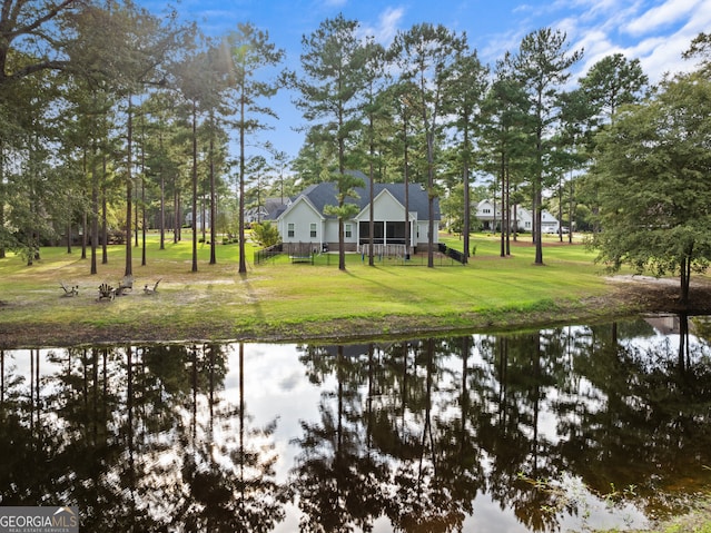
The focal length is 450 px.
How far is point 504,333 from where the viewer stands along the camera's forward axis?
16.1 metres

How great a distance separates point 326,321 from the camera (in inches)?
630

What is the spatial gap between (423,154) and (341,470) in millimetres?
38066

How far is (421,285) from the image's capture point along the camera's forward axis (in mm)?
22848

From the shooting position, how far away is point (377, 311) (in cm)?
1705

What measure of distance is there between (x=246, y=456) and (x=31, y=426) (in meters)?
4.35

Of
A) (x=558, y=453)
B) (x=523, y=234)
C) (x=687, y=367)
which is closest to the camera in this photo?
(x=558, y=453)

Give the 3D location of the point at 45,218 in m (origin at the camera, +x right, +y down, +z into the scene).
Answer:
(-10.71, -1.65, 15.41)

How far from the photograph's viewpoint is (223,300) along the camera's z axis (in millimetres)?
18603

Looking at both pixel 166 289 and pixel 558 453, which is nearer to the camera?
pixel 558 453

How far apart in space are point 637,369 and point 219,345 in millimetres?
11990

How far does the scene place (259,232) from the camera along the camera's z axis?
39553 millimetres

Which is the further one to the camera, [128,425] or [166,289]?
[166,289]

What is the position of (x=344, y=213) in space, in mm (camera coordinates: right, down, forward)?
(-690, -3319, 27780)

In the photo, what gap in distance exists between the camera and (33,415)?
29.0ft

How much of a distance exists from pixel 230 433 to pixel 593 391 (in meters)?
8.22

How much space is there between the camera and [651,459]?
720 centimetres

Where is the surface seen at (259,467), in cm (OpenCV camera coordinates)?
(-151, 317, 705)

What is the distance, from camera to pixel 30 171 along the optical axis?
14168 millimetres

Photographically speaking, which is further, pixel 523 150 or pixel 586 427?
pixel 523 150

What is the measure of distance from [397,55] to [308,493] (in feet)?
92.4

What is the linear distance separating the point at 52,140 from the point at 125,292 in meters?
7.08

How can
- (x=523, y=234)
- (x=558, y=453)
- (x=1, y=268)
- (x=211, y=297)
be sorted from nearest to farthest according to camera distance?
(x=558, y=453)
(x=211, y=297)
(x=1, y=268)
(x=523, y=234)
